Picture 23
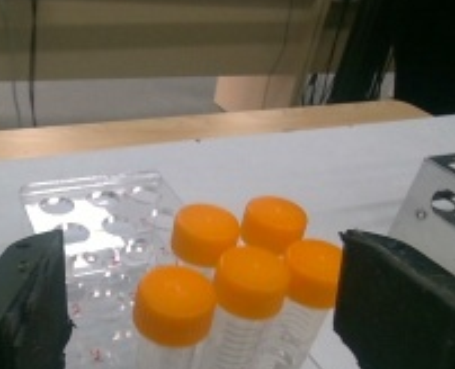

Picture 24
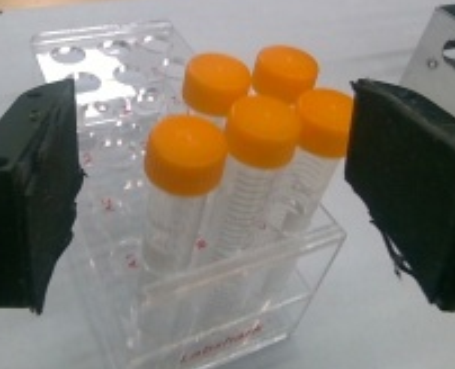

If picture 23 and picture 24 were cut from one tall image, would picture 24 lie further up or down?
Down.

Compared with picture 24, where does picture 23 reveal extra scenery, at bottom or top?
Top.

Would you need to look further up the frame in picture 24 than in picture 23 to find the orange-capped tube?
Yes.

